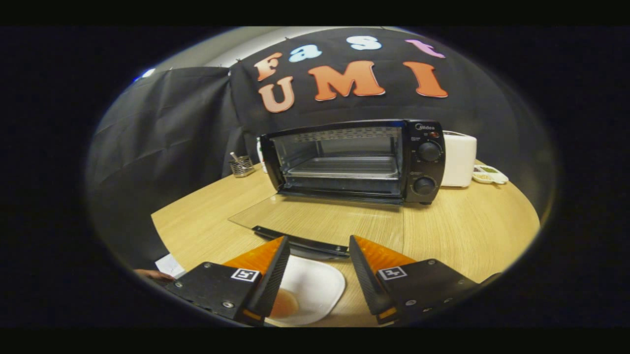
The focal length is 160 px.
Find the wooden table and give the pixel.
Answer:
(472,231)

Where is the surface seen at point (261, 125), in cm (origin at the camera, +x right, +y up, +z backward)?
(-43.3, 46.7, -105.3)

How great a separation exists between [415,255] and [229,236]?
336 millimetres

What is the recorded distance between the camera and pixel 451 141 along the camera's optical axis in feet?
0.83

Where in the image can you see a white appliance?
(458,158)

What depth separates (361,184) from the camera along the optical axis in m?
0.31

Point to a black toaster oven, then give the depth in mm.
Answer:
(354, 160), 411 mm

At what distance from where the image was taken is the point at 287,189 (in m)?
0.40

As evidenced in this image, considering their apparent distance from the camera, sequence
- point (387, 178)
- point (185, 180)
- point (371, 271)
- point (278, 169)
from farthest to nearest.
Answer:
point (185, 180), point (278, 169), point (387, 178), point (371, 271)

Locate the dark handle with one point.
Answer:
[300, 241]

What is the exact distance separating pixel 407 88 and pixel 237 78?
1.21 meters

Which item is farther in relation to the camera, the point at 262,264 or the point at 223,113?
the point at 223,113

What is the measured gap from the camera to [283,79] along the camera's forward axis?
779 mm

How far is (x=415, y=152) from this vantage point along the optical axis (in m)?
0.21

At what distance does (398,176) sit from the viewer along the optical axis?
268 mm

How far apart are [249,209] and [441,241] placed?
16.78 inches

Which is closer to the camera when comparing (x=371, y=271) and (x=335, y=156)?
(x=371, y=271)

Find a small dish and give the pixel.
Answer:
(488, 174)

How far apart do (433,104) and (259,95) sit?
1089 mm

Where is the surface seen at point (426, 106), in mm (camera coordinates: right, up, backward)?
(518, 410, -551)

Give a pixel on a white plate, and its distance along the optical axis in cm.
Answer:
[312,287], 14.0 cm

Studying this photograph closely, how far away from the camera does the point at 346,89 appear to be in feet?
2.25

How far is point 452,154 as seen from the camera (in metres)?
0.27
